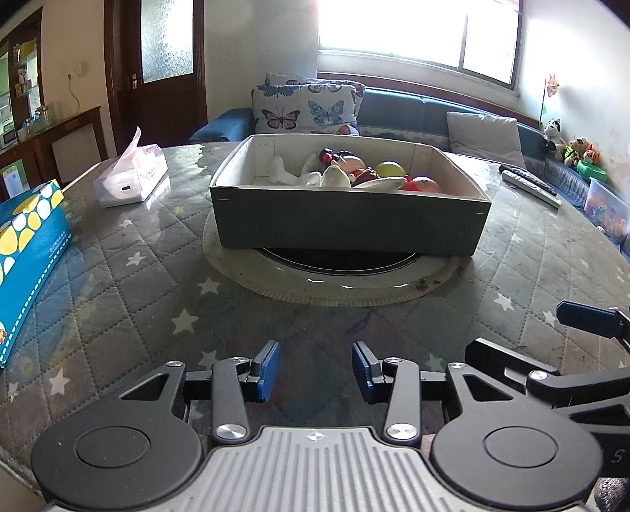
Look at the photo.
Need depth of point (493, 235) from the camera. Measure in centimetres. 33.6
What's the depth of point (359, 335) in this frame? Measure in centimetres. 21.2
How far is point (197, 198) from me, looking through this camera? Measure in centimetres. 37.3
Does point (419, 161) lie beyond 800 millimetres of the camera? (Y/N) N
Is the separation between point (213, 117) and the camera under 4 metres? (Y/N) Y
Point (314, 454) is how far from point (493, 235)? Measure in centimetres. 37.9
